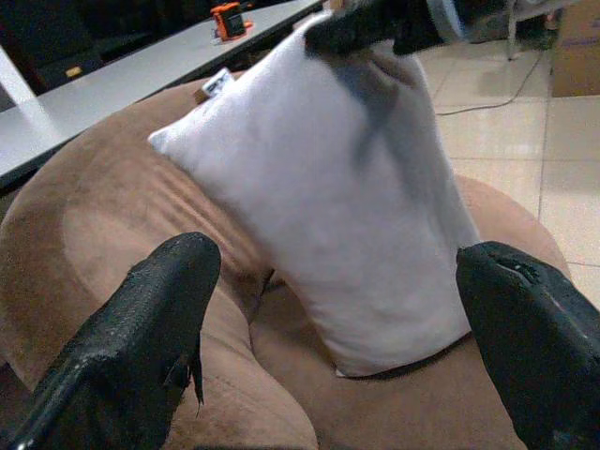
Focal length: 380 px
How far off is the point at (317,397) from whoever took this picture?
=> about 50.8 cm
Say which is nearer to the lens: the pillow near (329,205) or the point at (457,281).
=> the point at (457,281)
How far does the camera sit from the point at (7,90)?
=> about 109.7 cm
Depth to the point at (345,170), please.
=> about 35.9 cm
